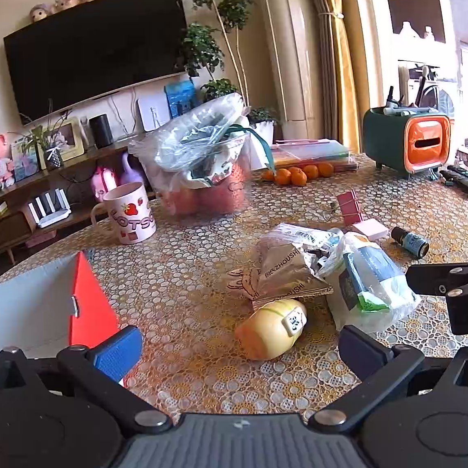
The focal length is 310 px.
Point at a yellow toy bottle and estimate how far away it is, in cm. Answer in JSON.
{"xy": [272, 328], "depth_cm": 26.4}
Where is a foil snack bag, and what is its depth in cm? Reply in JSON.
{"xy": [287, 275], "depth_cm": 32.1}
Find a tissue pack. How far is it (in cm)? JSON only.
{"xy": [371, 287], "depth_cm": 27.8}
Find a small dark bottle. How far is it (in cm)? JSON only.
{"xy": [410, 241], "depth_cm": 37.7}
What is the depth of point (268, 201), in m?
0.600
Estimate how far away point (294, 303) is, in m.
0.289
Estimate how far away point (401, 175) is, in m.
0.628
